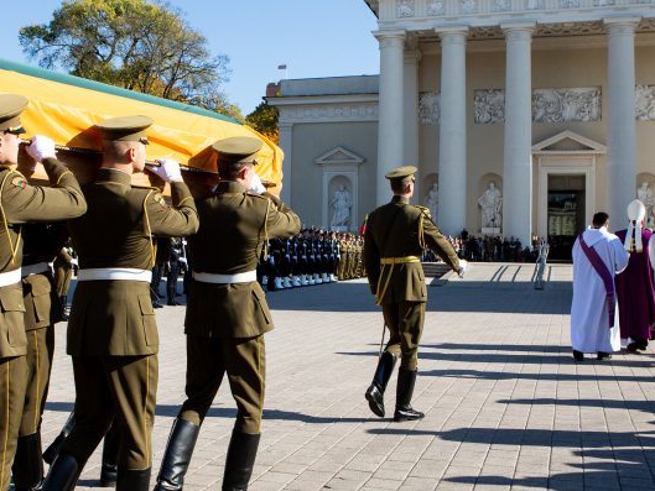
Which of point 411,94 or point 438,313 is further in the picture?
point 411,94

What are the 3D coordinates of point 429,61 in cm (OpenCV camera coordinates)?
(528, -966, 4610)

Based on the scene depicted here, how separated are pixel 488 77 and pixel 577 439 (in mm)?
39844

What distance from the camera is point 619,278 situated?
43.9 ft

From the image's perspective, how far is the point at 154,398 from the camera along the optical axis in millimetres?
4606

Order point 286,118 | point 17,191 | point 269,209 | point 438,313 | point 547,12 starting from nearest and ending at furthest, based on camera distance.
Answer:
point 17,191
point 269,209
point 438,313
point 547,12
point 286,118

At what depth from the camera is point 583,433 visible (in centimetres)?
779

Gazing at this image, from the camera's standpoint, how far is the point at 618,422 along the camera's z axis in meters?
8.29

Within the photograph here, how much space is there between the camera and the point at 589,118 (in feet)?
145

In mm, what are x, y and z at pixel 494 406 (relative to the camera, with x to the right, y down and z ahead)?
(1686, 1630, 8959)

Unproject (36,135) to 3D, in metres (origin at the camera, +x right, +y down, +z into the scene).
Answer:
(-1.48, -0.56, 4.37)

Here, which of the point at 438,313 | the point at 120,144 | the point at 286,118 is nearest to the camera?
the point at 120,144

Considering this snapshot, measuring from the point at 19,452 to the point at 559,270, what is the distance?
31.2 meters

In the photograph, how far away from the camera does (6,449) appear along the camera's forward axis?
13.0 feet

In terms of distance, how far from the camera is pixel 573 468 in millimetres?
6583

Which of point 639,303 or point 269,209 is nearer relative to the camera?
point 269,209

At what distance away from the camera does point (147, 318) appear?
454 centimetres

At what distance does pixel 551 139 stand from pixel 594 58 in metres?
4.63

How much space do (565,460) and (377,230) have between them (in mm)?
2627

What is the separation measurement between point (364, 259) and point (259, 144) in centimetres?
323

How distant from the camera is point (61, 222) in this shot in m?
4.53

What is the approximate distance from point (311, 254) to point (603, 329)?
17.7 m

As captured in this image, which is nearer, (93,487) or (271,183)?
(93,487)
